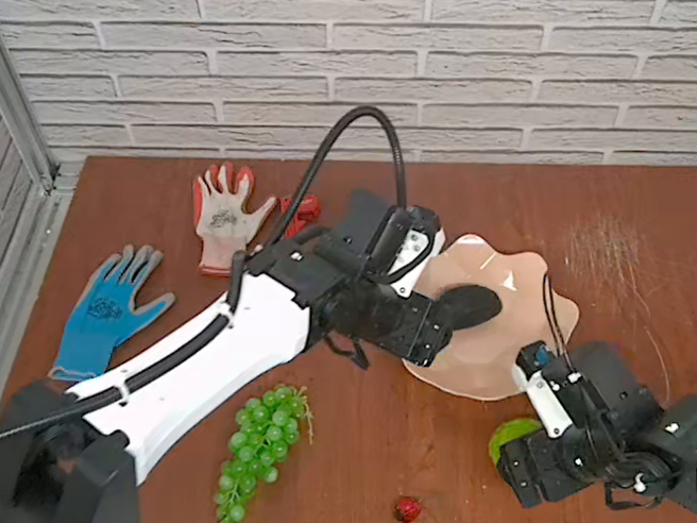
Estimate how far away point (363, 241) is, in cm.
66.6
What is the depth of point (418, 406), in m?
0.984
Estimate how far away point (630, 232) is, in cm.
118.0
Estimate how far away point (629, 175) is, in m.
1.267
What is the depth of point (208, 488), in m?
0.901
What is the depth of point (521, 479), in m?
0.762
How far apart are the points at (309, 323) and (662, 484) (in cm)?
29.9
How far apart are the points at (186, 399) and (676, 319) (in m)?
0.785
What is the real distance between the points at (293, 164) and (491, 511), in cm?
64.5
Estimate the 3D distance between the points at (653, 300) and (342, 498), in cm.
52.3
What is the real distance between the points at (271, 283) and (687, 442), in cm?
34.4
